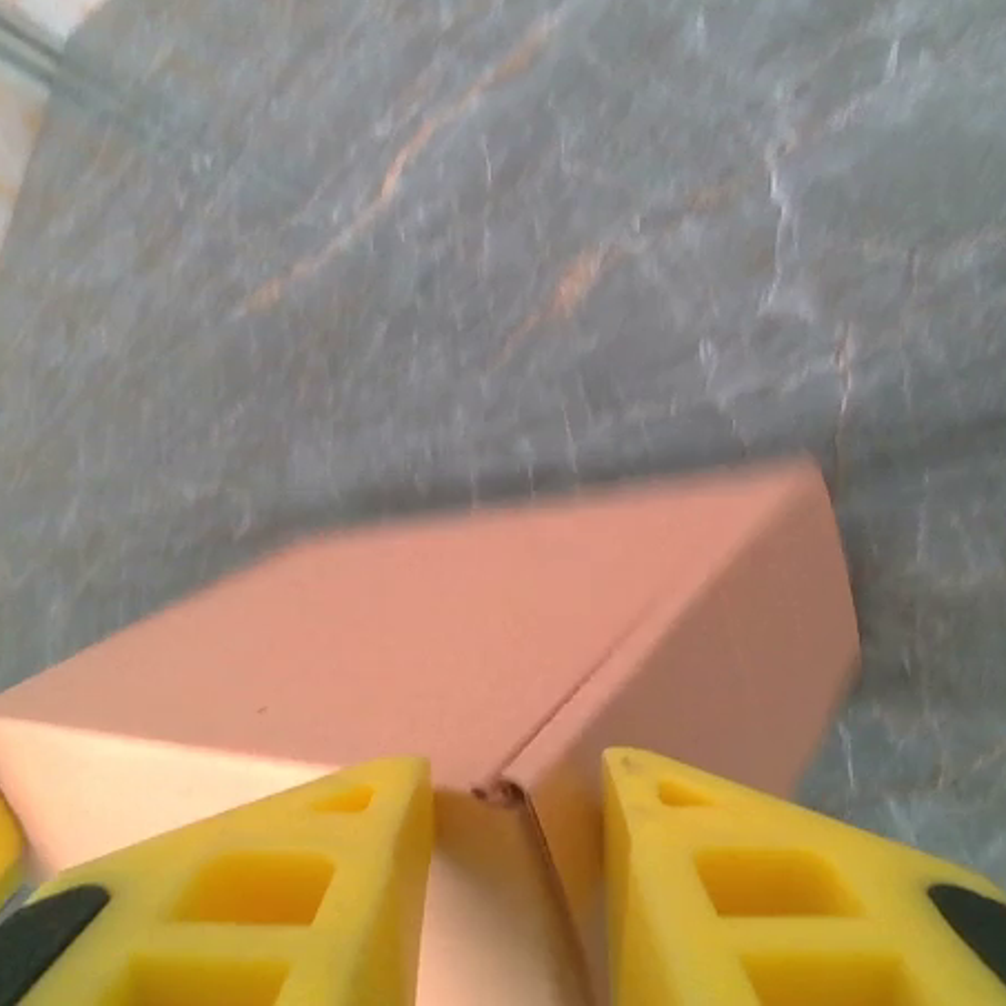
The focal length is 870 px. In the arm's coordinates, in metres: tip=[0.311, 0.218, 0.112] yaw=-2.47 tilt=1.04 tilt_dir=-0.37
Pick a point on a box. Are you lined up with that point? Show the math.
Box: at (509, 640)
Where the gripper would land if lowered straight down: (514, 792)
Gap right in the image ≈ -0.018 m
Gap up in the image ≈ 0.021 m
Image right, in the arm's axes = (cos(yaw), sin(yaw)) = (cos(-2.47), sin(-2.47)) = (-0.783, -0.622)
Image up, in the arm's axes = (-sin(yaw), cos(yaw)) = (0.622, -0.783)
Move = gap right × image right + gap up × image up = -0.018 × (-0.783, -0.622) + 0.021 × (0.622, -0.783) = (0.027, -0.005) m
Goal = tip + move = (0.311, 0.218) + (0.027, -0.005) = (0.338, 0.213) m
Length of the move = √(0.027² + (-0.005)²) = 0.027 m
Lined up (within 0.02 m)? 0.027 ≥ 0.02, so no
